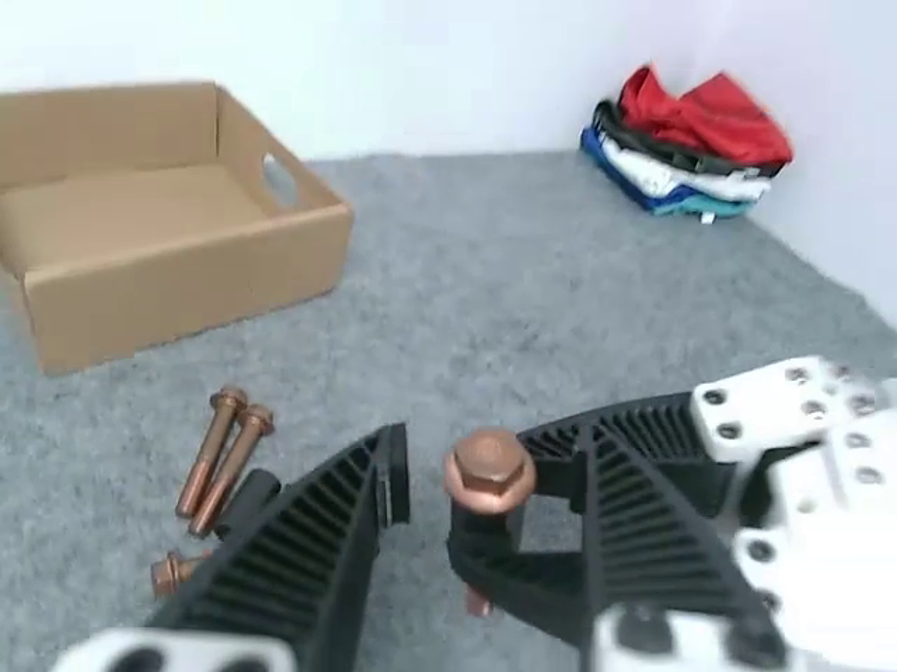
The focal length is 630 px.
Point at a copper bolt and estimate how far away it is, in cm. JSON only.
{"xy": [229, 399], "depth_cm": 33.9}
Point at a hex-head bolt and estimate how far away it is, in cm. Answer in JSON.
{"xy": [170, 573], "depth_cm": 26.6}
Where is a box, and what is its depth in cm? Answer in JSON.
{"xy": [160, 220], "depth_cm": 44.8}
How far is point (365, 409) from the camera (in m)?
0.38
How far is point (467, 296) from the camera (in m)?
0.48
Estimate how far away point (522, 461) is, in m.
0.14
